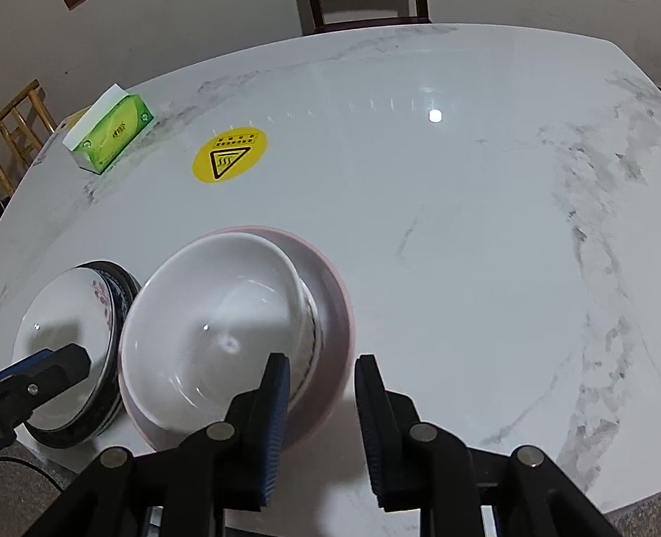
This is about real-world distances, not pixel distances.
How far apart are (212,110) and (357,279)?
1.190ft

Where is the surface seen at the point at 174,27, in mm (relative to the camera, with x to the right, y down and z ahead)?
(-534, -840, 941)

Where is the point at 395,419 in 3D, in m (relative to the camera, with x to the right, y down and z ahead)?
(0.017, 0.039, 0.085)

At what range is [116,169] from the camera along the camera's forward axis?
1.492 ft

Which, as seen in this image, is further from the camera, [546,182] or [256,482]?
[546,182]

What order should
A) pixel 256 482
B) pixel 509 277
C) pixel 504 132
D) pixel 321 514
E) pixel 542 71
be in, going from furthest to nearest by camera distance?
pixel 542 71, pixel 504 132, pixel 509 277, pixel 321 514, pixel 256 482

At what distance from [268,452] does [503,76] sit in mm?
514

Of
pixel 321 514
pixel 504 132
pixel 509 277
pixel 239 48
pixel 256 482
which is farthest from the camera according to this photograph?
pixel 239 48

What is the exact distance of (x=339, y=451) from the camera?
21.9 centimetres

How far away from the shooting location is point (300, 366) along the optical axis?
0.149 m

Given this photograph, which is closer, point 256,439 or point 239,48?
point 256,439

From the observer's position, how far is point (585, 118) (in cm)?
33.4

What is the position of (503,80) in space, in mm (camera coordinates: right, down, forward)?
(235, -252, 391)

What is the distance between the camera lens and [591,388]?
0.201m

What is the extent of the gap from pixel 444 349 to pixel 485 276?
0.230 ft

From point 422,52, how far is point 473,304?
16.12 inches

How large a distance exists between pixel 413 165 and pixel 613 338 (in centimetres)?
24.4

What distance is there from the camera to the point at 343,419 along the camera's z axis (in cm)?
23.1

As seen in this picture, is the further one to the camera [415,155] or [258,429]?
[415,155]

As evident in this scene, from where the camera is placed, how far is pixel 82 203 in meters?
0.435

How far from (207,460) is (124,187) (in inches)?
18.37

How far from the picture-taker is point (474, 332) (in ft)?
0.801

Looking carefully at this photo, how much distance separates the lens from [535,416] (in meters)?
0.203
